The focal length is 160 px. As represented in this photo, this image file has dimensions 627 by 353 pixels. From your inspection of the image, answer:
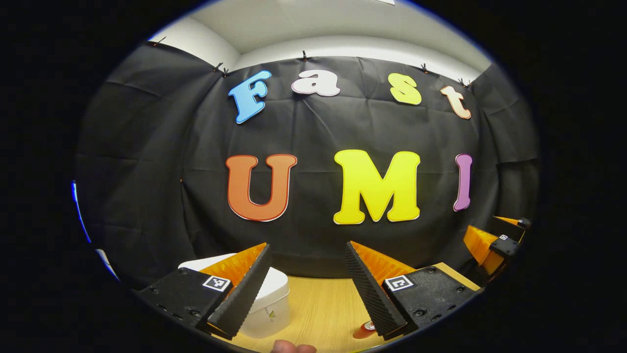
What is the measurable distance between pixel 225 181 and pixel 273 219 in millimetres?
271

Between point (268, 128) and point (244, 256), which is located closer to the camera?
point (244, 256)

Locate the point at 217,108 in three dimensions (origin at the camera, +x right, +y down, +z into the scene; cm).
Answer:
(-50.2, -42.6, 62.5)

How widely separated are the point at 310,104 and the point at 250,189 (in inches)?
17.84

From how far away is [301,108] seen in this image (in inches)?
23.09

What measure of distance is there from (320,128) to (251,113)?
331mm

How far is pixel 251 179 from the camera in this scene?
0.570 metres

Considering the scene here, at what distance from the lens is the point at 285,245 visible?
1.748ft

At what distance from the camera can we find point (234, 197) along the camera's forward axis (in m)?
0.562

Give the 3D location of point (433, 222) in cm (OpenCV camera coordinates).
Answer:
(46.4, 18.6, 45.0)

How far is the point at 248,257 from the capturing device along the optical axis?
11.1cm

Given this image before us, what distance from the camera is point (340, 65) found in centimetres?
59.9

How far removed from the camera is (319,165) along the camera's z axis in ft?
1.784

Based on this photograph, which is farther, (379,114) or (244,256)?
(379,114)

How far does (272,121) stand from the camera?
0.597 metres

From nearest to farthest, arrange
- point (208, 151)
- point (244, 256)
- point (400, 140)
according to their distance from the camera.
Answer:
point (244, 256) < point (400, 140) < point (208, 151)

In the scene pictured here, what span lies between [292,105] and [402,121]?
47.9 centimetres

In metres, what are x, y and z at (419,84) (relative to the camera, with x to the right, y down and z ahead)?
(0.593, -0.605, 0.562)

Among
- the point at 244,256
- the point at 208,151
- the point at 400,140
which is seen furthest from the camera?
the point at 208,151

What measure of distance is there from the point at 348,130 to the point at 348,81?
32.5cm

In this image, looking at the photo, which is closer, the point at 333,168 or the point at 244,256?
the point at 244,256

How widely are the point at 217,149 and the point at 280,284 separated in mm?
642

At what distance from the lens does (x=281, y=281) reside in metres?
0.255
